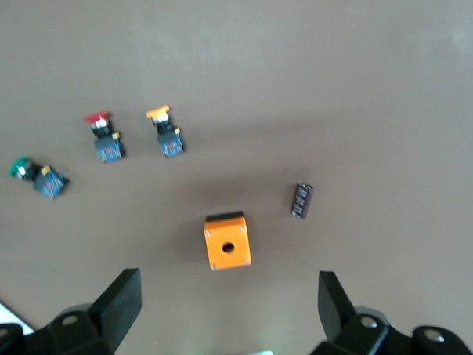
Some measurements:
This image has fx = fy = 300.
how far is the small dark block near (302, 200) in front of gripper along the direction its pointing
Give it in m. Approx. 0.391 m.
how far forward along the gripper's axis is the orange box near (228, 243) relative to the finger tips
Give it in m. About 0.366 m along the axis.
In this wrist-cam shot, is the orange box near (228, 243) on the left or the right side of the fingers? Confirmed: left.
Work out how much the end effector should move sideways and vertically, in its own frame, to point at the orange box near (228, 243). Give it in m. It's 0.029 m left and 0.117 m down.
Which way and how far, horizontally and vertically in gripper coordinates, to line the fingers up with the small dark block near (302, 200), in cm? Move 10.7 cm right and 4.5 cm down.
